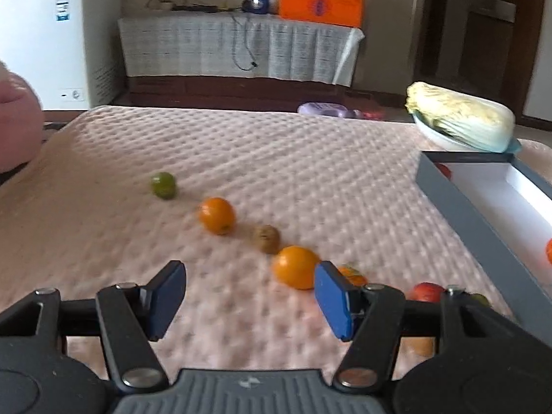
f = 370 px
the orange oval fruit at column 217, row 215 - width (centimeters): 3.3
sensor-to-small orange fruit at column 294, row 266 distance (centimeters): 26.5
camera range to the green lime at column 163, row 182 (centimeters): 36.5
